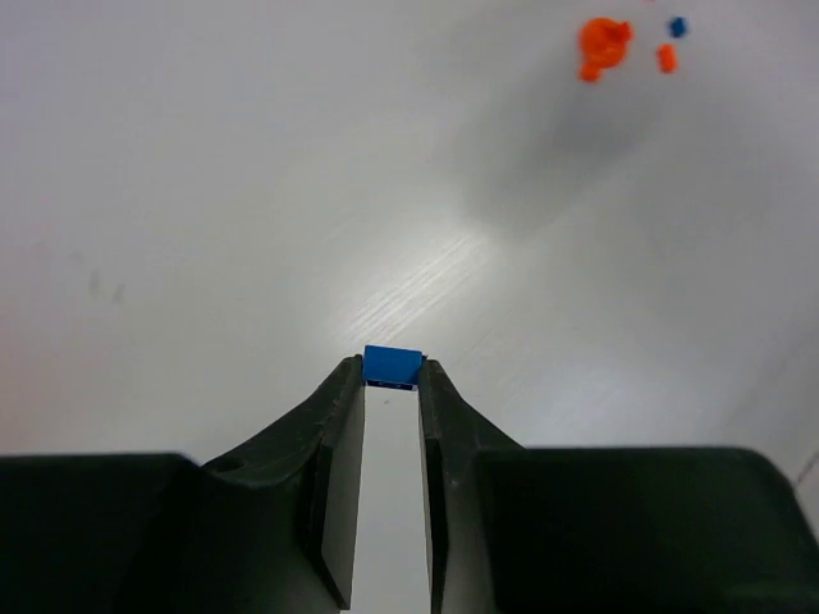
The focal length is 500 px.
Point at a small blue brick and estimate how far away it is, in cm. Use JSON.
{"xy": [390, 367], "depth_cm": 14.1}
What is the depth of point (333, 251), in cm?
37.5
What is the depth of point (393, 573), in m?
0.348
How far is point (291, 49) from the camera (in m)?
0.393
